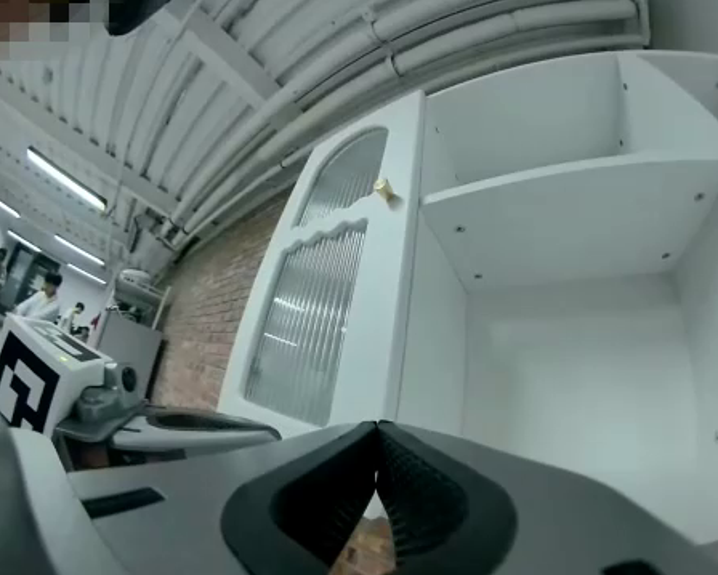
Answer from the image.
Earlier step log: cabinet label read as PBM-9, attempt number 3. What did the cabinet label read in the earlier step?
PBM-9
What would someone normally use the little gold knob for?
It is used to pull the door open or push it closed.
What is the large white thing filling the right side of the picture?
It is a white cabinet with a shelf inside.
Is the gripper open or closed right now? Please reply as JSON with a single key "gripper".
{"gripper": "closed"}
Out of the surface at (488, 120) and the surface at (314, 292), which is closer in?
The surface at (314, 292)
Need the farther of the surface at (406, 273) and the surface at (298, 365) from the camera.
The surface at (298, 365)
